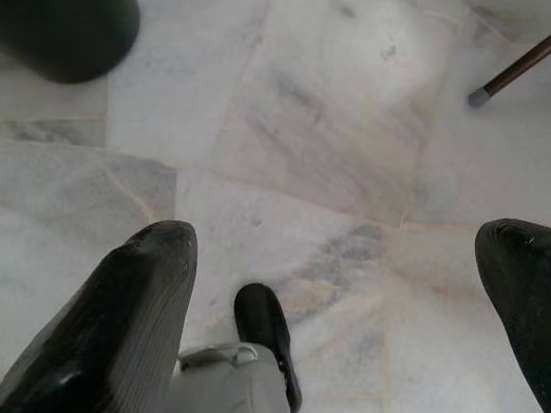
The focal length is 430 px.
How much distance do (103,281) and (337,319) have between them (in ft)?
1.999

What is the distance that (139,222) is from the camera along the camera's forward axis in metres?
0.685

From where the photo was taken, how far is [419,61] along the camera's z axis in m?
0.706

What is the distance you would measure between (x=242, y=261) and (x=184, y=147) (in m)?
0.209

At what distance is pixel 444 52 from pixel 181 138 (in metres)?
0.458

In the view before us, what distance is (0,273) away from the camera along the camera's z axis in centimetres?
68.8

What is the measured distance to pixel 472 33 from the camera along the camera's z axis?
28.00 inches

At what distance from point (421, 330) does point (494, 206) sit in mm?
221

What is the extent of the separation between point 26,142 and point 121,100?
0.581 ft

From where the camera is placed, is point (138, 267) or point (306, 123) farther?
point (306, 123)

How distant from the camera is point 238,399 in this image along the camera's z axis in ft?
0.822

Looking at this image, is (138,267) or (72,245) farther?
(72,245)

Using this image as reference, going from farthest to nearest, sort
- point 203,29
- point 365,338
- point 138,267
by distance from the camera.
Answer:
1. point 203,29
2. point 365,338
3. point 138,267

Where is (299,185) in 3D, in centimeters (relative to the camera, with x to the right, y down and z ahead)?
(3.6, -3.4, 68.0)

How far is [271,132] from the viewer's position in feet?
2.285

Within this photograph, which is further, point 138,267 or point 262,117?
point 262,117

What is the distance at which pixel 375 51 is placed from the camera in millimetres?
712

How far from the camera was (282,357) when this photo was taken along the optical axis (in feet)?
1.980

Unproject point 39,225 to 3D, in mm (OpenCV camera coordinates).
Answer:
(-387, 31, 696)

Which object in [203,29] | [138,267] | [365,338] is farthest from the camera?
[203,29]

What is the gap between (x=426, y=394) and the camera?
622mm

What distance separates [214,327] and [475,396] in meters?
0.393

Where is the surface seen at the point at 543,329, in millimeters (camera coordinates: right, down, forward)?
(47, 22, 76)
